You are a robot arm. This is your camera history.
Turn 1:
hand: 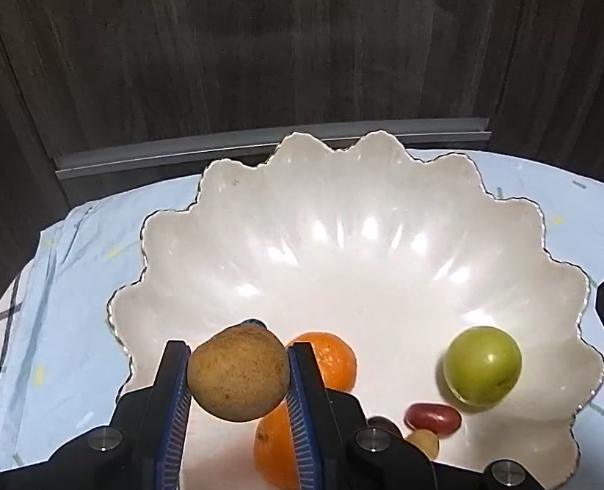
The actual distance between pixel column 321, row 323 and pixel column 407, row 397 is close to 76 mm.
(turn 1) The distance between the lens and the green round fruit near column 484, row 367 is 232 mm.
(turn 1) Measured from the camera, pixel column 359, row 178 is 326 mm away.
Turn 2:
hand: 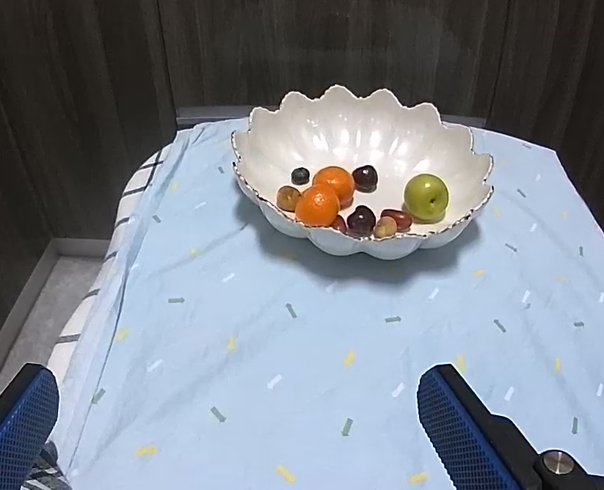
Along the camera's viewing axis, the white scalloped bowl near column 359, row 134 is 565 mm out.
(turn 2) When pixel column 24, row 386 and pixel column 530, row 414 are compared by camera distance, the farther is pixel column 530, row 414.
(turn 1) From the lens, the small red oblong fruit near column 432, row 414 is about 238 mm away.
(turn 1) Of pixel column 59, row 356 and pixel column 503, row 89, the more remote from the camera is pixel column 503, row 89.
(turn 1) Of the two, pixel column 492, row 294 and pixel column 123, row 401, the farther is pixel column 492, row 294.
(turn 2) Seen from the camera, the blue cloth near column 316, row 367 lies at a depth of 348 mm.
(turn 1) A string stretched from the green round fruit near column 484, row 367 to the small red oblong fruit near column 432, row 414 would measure 39 mm.
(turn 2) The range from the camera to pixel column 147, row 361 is 337 mm.
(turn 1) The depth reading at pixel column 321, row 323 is 297 mm.
